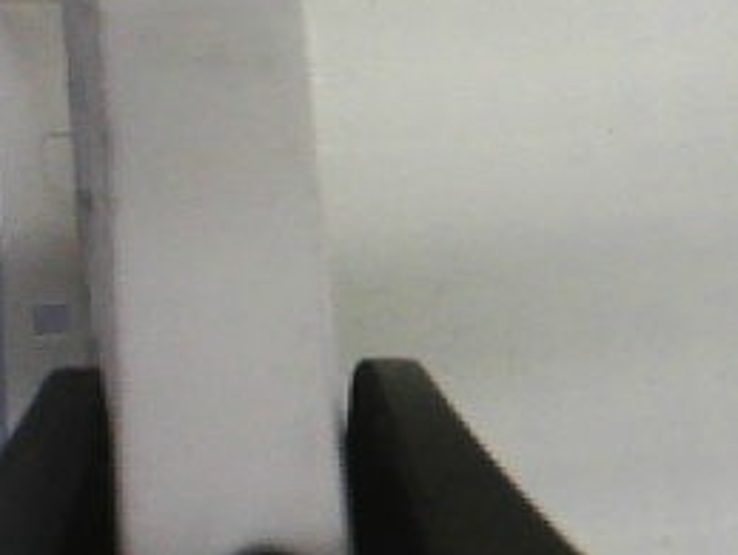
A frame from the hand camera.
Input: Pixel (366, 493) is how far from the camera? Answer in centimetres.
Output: 10.5 centimetres.
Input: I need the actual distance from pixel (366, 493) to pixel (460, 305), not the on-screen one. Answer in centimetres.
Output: 23.0 centimetres.
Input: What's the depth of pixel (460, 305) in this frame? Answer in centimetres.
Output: 33.3 centimetres.
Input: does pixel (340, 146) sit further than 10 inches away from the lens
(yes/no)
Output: Yes.
